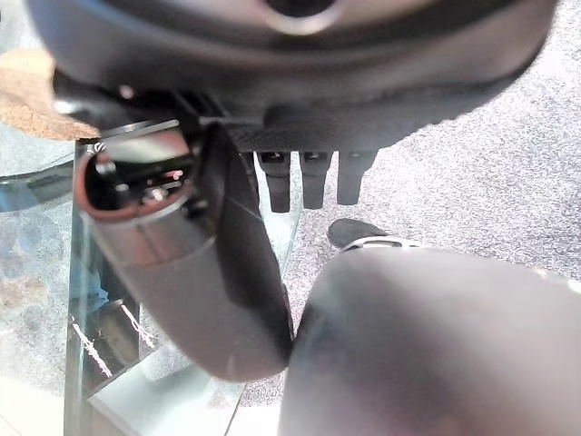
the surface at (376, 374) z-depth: 7.5 cm.
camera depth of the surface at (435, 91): 5.3 cm.
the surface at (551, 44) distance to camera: 53.5 cm.
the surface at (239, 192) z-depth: 6.6 cm.
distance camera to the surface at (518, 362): 6.4 cm.
